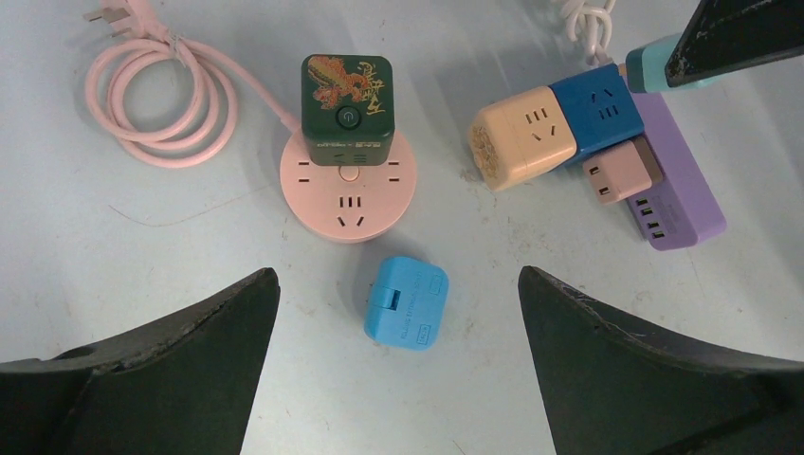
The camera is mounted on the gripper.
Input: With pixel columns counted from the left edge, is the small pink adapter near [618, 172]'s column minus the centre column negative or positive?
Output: positive
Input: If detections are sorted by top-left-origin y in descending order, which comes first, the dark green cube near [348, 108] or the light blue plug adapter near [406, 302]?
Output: the light blue plug adapter
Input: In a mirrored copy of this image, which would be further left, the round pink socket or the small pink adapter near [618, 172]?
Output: the small pink adapter
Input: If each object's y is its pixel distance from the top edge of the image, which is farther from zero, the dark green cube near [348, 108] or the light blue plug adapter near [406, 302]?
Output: the light blue plug adapter
